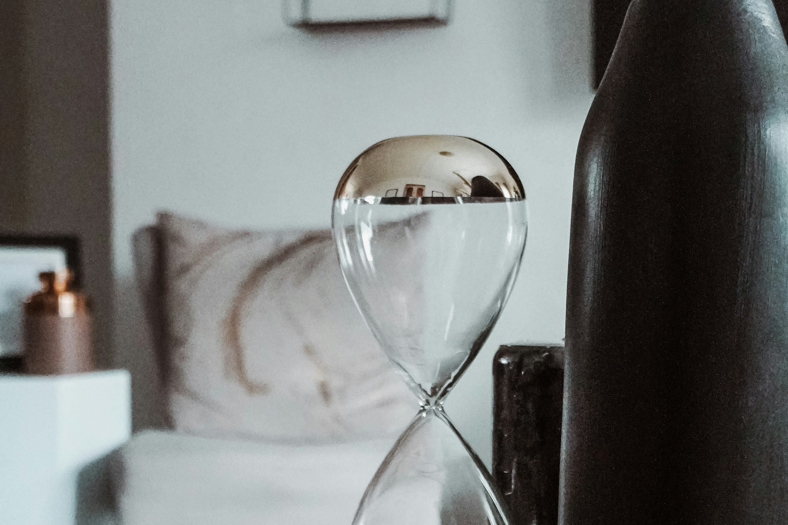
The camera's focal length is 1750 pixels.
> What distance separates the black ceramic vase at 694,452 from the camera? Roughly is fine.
Maybe 62 centimetres.
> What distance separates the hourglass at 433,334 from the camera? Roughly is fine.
Maybe 71 centimetres.
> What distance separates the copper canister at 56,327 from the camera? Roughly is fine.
Maybe 223 centimetres.
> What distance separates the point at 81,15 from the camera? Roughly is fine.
Maybe 316 centimetres.
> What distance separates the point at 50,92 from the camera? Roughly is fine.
Maybe 321 centimetres.
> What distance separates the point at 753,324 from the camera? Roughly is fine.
Maybe 62 centimetres.
